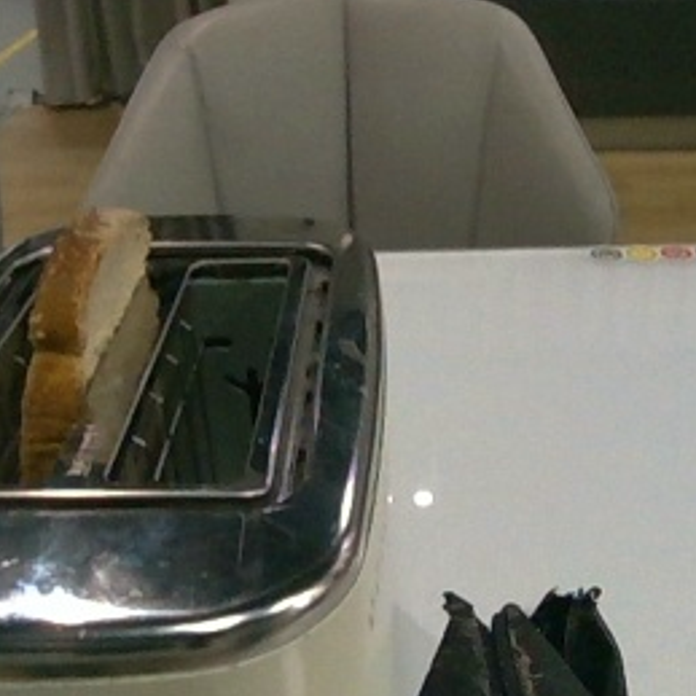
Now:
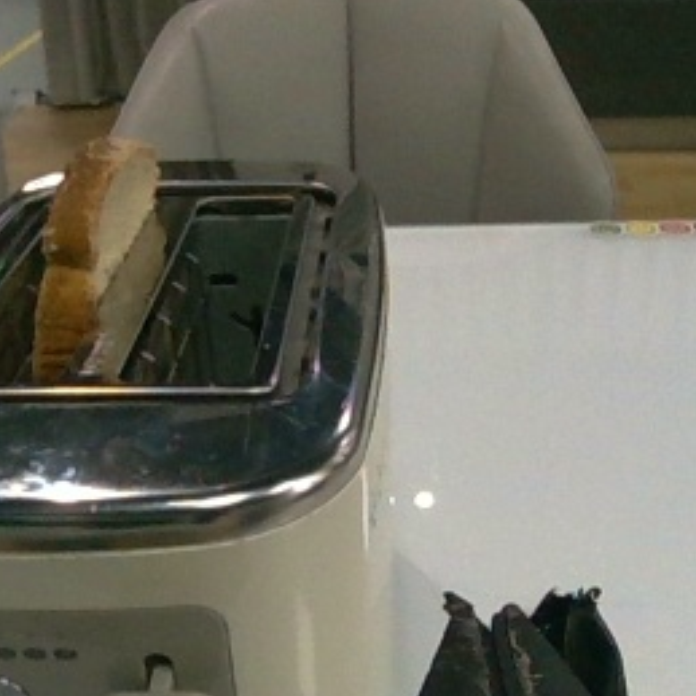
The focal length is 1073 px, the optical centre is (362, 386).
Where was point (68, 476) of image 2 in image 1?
[56, 596]
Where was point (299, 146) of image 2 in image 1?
[296, 161]
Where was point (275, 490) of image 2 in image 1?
[273, 609]
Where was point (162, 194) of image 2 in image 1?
[154, 257]
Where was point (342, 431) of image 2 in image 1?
[341, 534]
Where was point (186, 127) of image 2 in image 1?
[182, 144]
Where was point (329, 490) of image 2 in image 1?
[329, 603]
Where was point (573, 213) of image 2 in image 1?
[572, 231]
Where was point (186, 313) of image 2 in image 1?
[179, 384]
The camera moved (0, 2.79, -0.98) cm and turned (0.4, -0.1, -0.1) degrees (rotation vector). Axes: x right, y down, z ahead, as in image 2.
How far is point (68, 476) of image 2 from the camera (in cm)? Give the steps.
Match in image 1: (56, 596)
Lens distortion: small
Corrected for the turn = (56, 596) rotated by (-0.4, 0.1, 0.1) degrees = (57, 603)
Parallax in y = 603 − 476 = 127 px
Pixels from centre = 603 − 386 = 217 px
Depth = (focal length × move down − pixels from centre × move ahead) / parallax = (1073 × 2.79 − 217 × (-0.98)) / 127 = (2993.67 − (-212.66)) / 127 = 3206.33 / 127 = 25.2 cm
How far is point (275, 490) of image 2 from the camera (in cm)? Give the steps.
Match in image 1: (273, 609)
Lens distortion: small
Corrected for the turn = (273, 609) rotated by (-0.4, 0.1, 0.1) degrees = (274, 617)
Parallax in y = 617 − 490 = 127 px
Pixels from centre = 617 − 386 = 231 px
Depth = (focal length × move down − pixels from centre × move ahead) / parallax = (1073 × 2.79 − 231 × (-0.98)) / 127 = (2993.67 − (-226.38)) / 127 = 3220.05 / 127 = 25.4 cm
